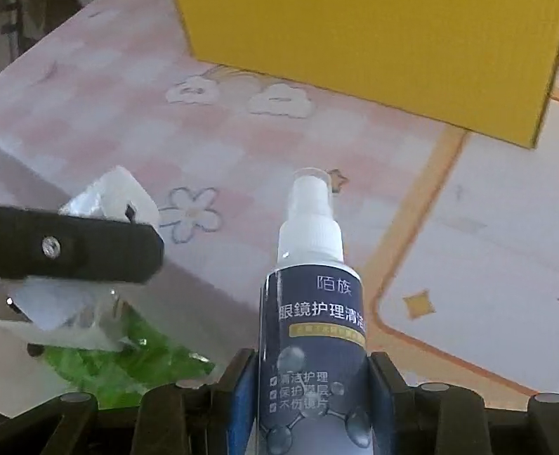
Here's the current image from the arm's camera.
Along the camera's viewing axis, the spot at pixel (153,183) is 0.296 metres out.
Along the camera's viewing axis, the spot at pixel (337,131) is 0.299 metres out.
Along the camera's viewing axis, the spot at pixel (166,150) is 0.312 metres out.
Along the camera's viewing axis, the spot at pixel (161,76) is 0.359 metres out.
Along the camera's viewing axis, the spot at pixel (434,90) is 0.277 metres out.
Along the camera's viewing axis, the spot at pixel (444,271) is 0.237 metres out.
